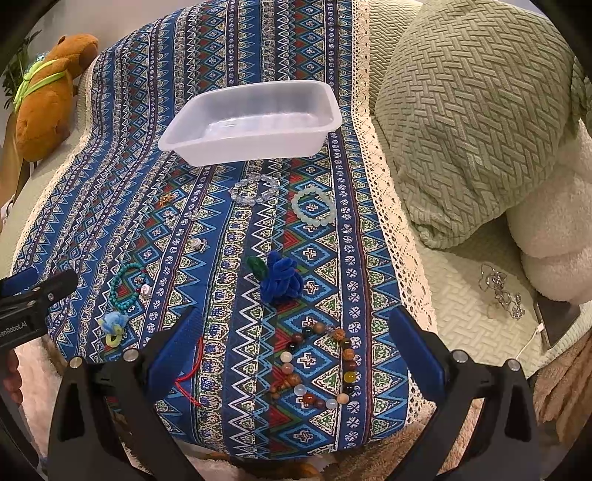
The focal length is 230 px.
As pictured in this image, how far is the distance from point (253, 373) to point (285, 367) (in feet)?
0.10

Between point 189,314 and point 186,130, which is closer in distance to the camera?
point 189,314

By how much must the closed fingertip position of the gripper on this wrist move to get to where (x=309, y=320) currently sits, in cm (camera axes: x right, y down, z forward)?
(1.3, 3.2, 7.0)

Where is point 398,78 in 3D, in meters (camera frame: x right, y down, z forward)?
(0.155, -0.248, 0.243)

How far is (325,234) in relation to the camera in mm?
255

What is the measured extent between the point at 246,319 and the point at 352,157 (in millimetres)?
279

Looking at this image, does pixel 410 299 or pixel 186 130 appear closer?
pixel 410 299

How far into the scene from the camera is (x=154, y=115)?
0.40 m

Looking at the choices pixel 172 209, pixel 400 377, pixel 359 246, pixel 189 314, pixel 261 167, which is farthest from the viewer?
pixel 261 167

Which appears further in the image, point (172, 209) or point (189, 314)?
point (172, 209)

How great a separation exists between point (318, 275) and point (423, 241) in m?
0.13

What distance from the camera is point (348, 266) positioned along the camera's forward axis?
22.9 centimetres

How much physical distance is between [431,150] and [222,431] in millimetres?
356

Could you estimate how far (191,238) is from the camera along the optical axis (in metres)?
0.26

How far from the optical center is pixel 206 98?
374 millimetres

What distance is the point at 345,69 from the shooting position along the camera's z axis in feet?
1.16

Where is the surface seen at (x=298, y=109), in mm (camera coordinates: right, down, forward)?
(8, -279, 407)

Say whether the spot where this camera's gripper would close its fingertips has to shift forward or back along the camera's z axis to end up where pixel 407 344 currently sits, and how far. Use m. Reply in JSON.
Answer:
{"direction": "back", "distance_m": 0.045}

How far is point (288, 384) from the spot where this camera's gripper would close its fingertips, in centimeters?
8.5

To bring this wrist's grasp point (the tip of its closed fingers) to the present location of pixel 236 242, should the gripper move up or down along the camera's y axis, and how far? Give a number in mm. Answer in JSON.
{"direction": "up", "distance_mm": 40}

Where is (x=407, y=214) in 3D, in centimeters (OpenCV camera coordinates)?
(14.7, -4.0, 26.6)

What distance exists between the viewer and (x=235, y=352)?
187mm

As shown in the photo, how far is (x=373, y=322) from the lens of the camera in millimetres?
194

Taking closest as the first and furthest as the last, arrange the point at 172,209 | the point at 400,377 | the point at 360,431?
1. the point at 360,431
2. the point at 400,377
3. the point at 172,209

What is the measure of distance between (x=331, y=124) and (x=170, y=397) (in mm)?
374

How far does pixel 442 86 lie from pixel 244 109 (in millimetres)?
377

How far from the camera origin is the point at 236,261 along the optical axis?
0.793 ft
